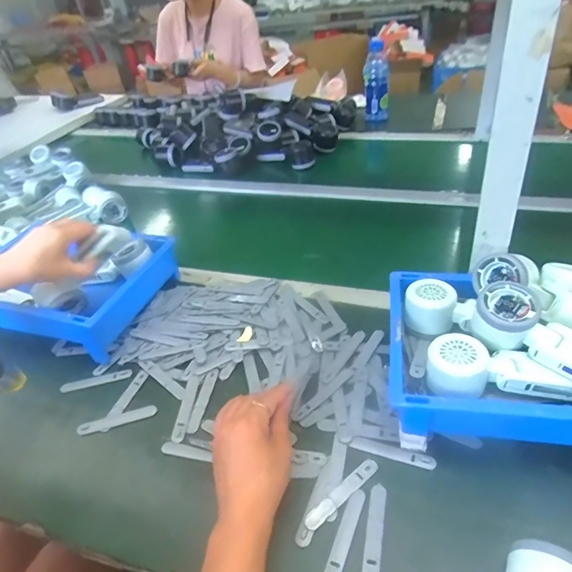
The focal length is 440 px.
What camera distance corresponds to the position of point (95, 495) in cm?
46.5

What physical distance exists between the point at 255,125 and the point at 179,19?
30.19 inches

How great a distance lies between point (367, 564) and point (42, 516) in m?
0.33

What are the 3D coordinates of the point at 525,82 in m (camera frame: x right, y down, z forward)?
(0.220, -0.188, 0.406)

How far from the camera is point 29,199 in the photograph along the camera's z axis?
100.4 centimetres

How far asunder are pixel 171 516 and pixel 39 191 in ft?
2.84

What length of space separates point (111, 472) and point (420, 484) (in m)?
0.33

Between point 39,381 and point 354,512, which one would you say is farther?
point 39,381

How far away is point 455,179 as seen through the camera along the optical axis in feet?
4.07

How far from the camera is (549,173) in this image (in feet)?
3.74

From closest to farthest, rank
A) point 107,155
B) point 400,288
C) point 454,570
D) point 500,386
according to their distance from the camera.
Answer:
point 454,570 → point 500,386 → point 400,288 → point 107,155

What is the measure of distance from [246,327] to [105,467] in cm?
23.9

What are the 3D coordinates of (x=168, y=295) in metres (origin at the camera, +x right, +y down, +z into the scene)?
(-0.188, 0.015, 0.703)

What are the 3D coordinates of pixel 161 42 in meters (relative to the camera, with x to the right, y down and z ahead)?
(-0.472, -0.928, 1.678)

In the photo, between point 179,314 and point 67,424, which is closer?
point 67,424

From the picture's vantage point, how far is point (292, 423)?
505 mm

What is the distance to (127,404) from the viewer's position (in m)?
0.55

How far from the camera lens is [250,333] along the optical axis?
610 millimetres

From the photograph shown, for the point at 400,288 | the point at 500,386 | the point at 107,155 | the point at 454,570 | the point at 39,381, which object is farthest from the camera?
the point at 107,155

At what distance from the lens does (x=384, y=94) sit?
1.23 m

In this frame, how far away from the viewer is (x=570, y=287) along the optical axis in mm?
459

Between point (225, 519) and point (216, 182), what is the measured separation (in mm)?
813

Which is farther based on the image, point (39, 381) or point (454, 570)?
point (39, 381)
